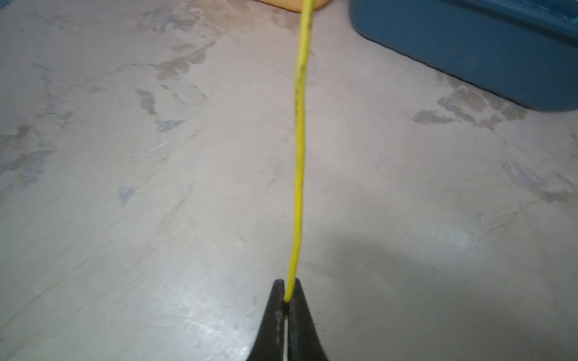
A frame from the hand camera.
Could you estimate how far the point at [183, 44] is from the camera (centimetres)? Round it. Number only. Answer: 24
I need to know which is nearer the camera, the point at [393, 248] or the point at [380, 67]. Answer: point at [393, 248]
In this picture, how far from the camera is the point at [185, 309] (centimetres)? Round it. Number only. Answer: 15
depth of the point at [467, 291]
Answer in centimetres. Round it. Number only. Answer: 14
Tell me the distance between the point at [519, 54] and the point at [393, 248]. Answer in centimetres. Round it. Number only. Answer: 16
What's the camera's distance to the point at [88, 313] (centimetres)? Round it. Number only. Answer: 16
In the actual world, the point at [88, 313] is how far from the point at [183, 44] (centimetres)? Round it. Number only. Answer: 26
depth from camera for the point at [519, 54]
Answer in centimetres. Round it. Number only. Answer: 14
